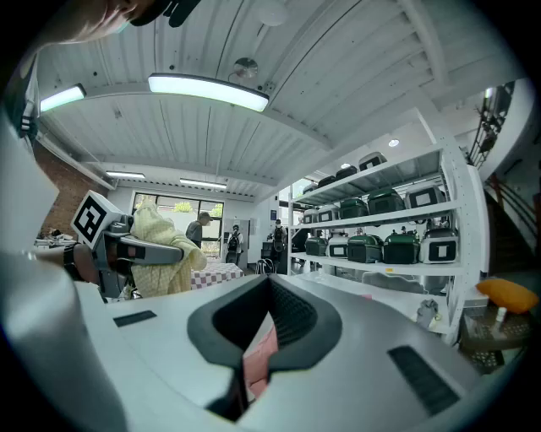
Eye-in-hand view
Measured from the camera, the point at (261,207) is 517.7 cm away.
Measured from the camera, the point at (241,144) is 211.5 cm away.
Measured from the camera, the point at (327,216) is 153.9 cm away.
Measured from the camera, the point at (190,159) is 244.9 cm away.
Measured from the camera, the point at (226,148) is 218.1 cm away.
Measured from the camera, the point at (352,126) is 148.1 cm away.
